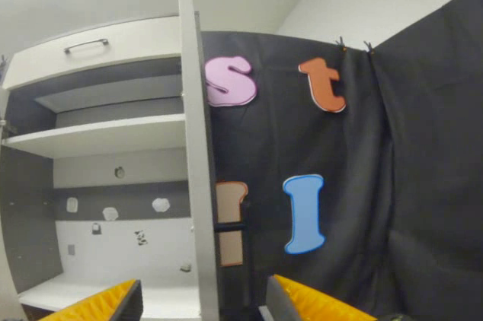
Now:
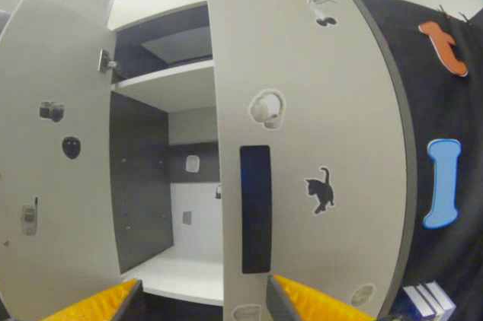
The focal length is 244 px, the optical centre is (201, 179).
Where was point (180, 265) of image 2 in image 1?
[71, 288]
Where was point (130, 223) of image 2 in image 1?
[21, 255]
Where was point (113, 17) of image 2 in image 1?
[9, 76]
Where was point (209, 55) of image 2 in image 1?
[90, 106]
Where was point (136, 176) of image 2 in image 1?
[23, 215]
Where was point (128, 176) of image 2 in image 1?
[16, 216]
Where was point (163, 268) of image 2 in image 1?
[51, 293]
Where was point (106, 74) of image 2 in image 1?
out of view
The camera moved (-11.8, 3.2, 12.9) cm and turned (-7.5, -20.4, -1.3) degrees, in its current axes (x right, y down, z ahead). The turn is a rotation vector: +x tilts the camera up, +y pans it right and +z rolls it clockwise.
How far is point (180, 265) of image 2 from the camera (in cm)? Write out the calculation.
In image 1: (71, 288)
Lens distortion: too large to triangulate
Depth by eye ≈ 55.4 cm
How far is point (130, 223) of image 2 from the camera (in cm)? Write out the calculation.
In image 1: (21, 255)
Lens distortion: too large to triangulate
Depth by eye ≈ 51.3 cm
